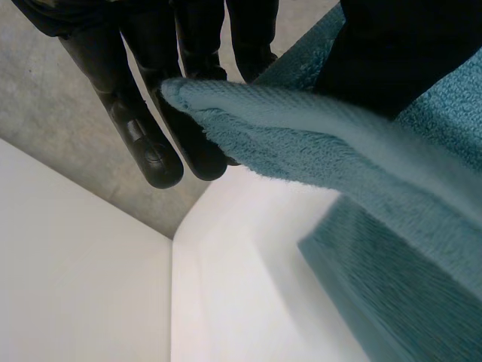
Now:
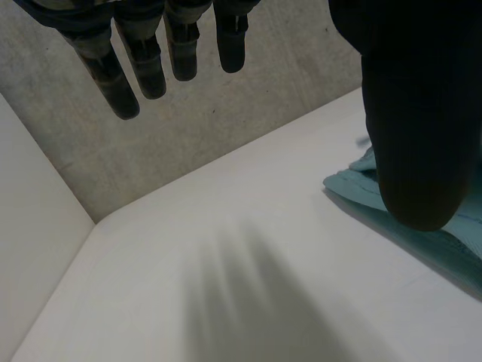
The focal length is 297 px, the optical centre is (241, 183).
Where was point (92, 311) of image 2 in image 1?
[220, 303]
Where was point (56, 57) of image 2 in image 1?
[62, 54]
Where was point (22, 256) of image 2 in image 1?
[120, 269]
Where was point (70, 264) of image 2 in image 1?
[167, 261]
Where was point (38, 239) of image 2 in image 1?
[126, 247]
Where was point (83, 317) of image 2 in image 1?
[213, 314]
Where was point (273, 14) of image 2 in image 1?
out of view
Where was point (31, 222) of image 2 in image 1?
[113, 233]
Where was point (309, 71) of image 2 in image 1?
out of view
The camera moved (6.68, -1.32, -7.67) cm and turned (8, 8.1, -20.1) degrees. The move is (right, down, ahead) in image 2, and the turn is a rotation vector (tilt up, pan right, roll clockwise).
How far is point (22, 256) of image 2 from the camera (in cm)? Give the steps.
In image 1: (120, 269)
Lens distortion: small
With the camera's turn undone = (120, 269) rotated by (-8, -8.1, 20.1) degrees = (28, 262)
Shift in x = 28 − 22 = 6 px, too small to triangulate
Depth ≈ 41.8 cm
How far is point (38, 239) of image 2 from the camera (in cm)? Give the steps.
In image 1: (126, 247)
Lens distortion: small
With the camera's turn undone = (126, 247) rotated by (-8, -8.1, 20.1) degrees = (46, 241)
Shift in x = 46 − 38 = 8 px, too small to triangulate
Depth ≈ 46.5 cm
